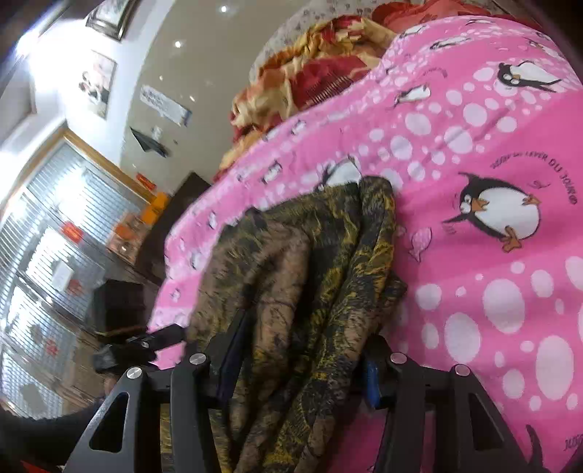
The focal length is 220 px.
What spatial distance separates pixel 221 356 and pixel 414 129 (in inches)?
7.02

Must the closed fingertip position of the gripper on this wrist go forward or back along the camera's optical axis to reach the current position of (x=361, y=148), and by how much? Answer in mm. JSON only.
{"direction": "forward", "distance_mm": 39}

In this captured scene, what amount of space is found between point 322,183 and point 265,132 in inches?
14.92

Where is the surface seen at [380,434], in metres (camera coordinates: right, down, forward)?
(0.039, 0.080, 0.070)

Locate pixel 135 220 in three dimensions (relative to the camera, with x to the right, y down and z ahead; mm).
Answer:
(-1757, -392, 2035)

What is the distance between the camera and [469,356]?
2.42 inches

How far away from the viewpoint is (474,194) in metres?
0.081

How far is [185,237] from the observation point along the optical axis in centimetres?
50.8

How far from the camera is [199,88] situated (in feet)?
3.404

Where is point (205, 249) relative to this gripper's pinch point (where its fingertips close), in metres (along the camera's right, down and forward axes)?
(-0.178, -0.048, 0.298)

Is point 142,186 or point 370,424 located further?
point 142,186

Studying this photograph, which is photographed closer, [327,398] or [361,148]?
[327,398]

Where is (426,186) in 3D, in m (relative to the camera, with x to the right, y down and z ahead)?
(0.079, -0.041, 0.112)

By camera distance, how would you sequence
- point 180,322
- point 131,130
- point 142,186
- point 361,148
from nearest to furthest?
point 361,148 < point 180,322 < point 131,130 < point 142,186

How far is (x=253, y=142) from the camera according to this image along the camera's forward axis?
0.488m

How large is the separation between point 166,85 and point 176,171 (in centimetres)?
86.5

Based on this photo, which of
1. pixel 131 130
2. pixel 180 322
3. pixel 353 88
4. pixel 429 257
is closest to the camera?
pixel 429 257

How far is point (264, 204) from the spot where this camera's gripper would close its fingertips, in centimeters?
15.5

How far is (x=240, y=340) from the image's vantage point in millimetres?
93

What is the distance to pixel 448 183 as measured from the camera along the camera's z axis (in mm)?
97

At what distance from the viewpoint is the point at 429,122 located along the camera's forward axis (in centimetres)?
11.3

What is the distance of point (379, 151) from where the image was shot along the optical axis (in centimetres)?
15.1

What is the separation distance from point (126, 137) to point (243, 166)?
2078 millimetres

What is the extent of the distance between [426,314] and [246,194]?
0.925 ft

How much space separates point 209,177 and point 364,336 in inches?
76.38

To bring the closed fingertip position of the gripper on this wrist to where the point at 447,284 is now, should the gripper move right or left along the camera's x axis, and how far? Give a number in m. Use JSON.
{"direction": "right", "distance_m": 0.067}
